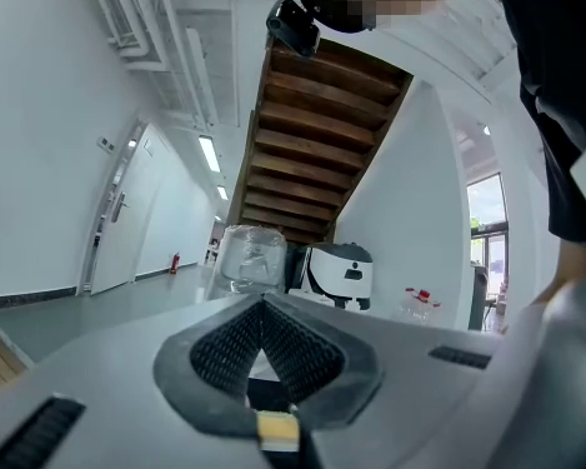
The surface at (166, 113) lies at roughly six feet from the camera.
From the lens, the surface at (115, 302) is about five feet away.
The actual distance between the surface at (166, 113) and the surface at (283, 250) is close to seven feet.
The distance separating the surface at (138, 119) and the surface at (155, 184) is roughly three feet.
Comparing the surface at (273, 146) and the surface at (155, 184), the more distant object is the surface at (155, 184).
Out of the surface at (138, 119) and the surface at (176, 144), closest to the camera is the surface at (138, 119).
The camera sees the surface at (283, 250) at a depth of five feet.
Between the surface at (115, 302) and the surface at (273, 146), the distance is eight feet.
